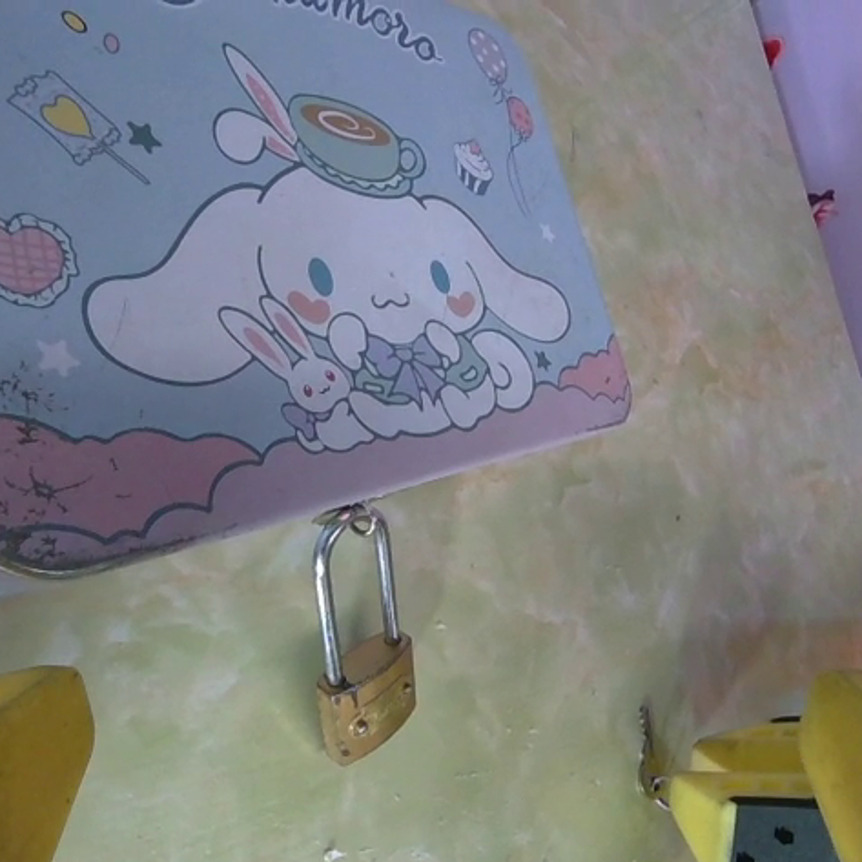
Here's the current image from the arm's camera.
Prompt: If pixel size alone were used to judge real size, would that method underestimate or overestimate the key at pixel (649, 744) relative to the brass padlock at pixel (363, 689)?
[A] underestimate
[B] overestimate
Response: [A] underestimate

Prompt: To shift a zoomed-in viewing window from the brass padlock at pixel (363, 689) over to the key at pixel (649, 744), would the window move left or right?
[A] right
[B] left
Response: [A] right

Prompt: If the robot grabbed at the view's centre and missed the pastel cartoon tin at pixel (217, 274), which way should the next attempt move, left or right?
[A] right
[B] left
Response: [B] left

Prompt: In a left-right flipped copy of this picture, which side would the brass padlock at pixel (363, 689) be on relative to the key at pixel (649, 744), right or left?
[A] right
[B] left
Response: [A] right

